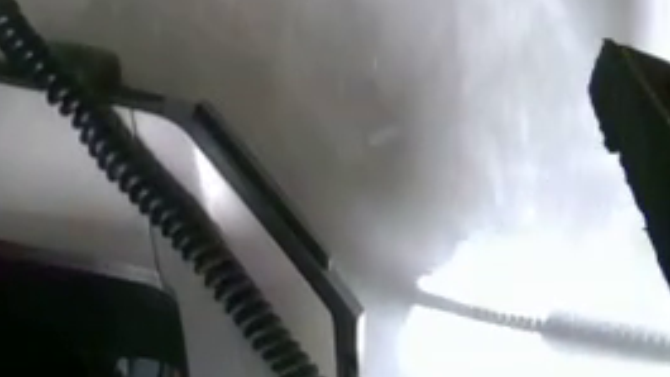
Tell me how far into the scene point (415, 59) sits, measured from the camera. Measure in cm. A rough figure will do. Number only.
67
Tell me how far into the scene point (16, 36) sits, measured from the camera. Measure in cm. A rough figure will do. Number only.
43
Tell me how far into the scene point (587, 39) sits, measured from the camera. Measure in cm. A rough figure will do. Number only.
67
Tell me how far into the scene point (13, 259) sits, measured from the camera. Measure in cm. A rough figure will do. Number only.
47
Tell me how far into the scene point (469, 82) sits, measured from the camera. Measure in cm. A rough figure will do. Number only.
68
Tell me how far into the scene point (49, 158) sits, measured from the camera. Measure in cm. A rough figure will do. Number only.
44
